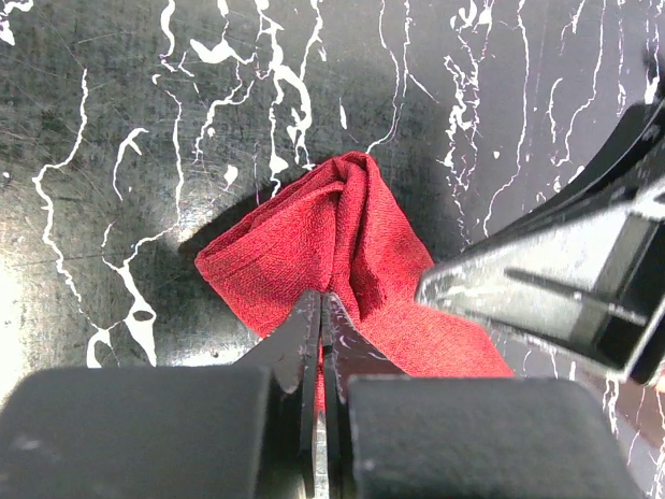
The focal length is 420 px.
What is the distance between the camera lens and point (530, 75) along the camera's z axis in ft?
0.817

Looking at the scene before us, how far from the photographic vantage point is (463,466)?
1.17 inches

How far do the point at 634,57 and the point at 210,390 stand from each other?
37.7 cm

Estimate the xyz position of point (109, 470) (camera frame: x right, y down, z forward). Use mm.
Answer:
(-16, 16, 29)

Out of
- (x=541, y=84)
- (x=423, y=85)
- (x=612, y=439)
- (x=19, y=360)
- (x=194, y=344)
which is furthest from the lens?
(x=541, y=84)

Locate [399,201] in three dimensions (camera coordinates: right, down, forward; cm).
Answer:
(3.4, -2.4, 21.3)

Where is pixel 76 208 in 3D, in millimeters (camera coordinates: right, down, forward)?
(-91, -15, 148)

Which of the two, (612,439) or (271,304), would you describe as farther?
(271,304)

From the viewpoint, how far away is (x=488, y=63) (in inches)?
9.16

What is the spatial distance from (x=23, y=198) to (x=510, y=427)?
16.4cm

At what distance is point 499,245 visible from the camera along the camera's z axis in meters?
0.155

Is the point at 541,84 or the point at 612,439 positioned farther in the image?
the point at 541,84

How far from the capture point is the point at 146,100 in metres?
0.155

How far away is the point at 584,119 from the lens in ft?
0.912

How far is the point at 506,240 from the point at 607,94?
0.686ft

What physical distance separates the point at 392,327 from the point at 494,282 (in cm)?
4.8

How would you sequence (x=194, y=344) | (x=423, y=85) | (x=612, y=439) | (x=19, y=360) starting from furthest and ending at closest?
1. (x=423, y=85)
2. (x=194, y=344)
3. (x=19, y=360)
4. (x=612, y=439)

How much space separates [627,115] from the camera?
170mm

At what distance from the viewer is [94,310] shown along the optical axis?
6.03 inches

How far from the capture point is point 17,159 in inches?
5.44

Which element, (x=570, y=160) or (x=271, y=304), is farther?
(x=570, y=160)

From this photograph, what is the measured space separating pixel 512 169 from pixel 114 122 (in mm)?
212

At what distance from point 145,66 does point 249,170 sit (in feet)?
0.177
